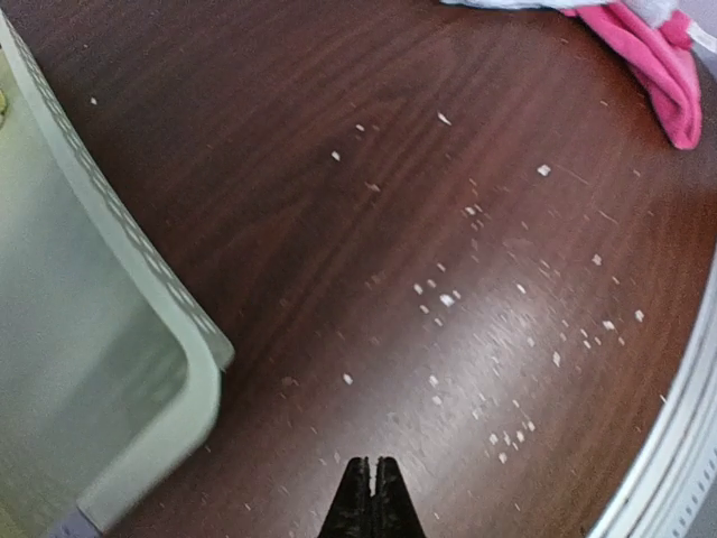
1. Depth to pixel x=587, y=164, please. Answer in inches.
8.4 in
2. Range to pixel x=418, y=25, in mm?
205 mm
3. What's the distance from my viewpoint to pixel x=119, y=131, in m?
0.165 m
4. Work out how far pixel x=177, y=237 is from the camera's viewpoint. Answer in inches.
6.5 in
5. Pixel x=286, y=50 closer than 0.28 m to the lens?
yep
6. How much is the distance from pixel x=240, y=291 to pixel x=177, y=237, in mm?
42 mm
